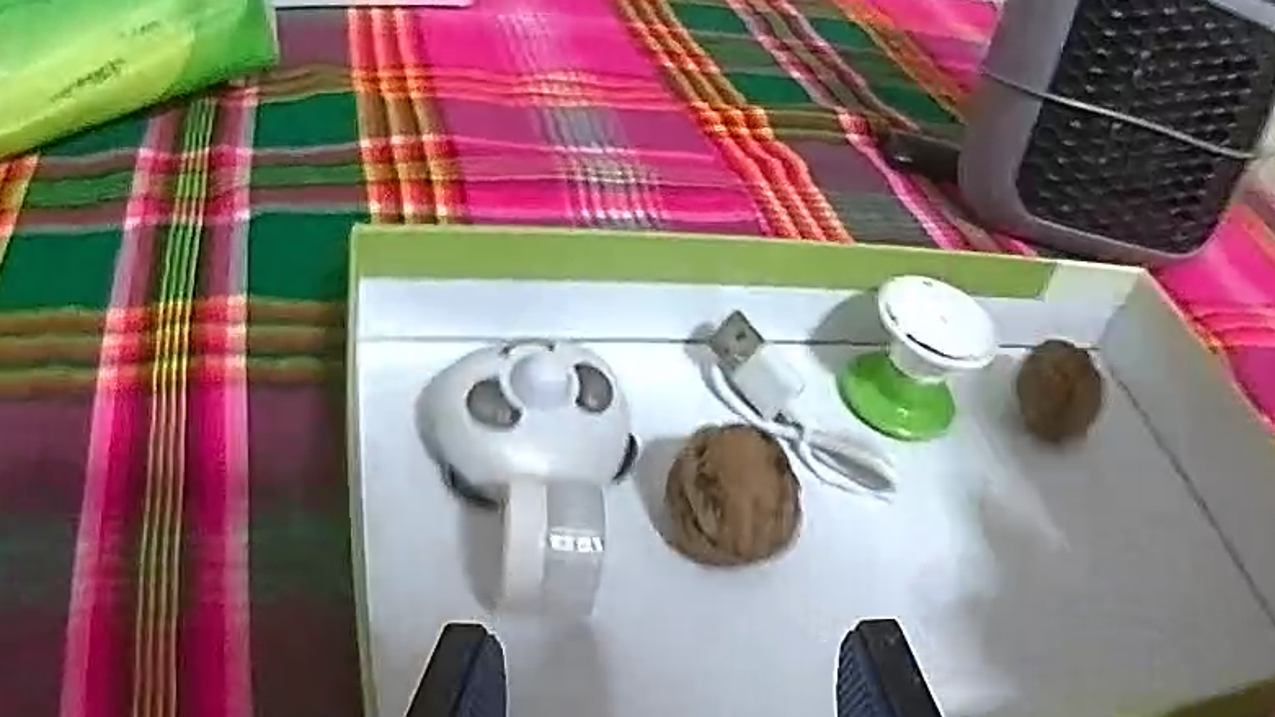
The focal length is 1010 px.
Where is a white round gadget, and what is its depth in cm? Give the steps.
Location: (528, 428)
Opposite edges: (480, 505), (633, 435)
Apparent size = √((633 - 480)² + (505 - 435)²) = 168 px
Actual size ≈ 3.7 cm
Distance = focal length × actual size / apparent size = 1010 × 3.7 / 168 = 22.2 cm
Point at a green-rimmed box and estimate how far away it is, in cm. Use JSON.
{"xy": [1127, 598], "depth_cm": 23.9}
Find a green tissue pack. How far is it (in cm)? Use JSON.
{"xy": [20, 61], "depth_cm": 26.0}
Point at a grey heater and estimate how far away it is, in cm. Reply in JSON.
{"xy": [1145, 46], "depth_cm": 30.2}
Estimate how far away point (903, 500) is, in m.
0.247
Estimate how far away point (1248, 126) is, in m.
0.321
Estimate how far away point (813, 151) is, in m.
0.378
